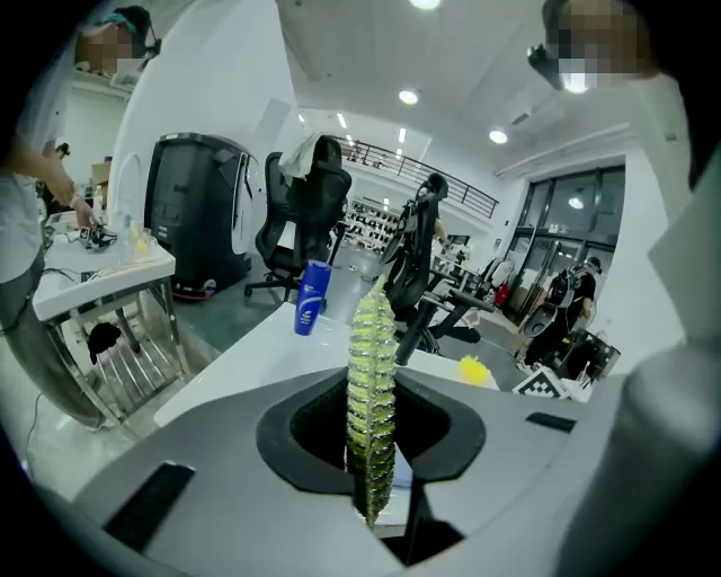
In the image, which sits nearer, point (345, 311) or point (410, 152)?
point (345, 311)

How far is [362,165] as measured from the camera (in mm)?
4881

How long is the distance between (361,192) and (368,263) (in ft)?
10.531

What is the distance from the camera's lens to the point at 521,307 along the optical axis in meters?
3.250

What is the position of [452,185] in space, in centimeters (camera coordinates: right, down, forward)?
(283.4, -323.1, 472.3)

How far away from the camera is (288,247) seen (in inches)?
37.69

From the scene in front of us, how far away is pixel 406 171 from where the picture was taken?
16.042 feet

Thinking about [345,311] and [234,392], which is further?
[345,311]

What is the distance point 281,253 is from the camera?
3.189 feet

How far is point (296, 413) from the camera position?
0.192 ft

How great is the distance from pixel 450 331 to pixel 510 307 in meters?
4.312

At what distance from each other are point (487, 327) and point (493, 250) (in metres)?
3.314

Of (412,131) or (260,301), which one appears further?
(412,131)

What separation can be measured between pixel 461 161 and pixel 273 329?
21.649 feet

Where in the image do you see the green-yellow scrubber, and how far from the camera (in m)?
(371, 379), 0.080 m

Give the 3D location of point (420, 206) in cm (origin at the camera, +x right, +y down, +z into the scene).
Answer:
(29.5, -41.3, 83.3)

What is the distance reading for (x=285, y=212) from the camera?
2.937 feet

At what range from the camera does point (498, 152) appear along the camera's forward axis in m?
3.562
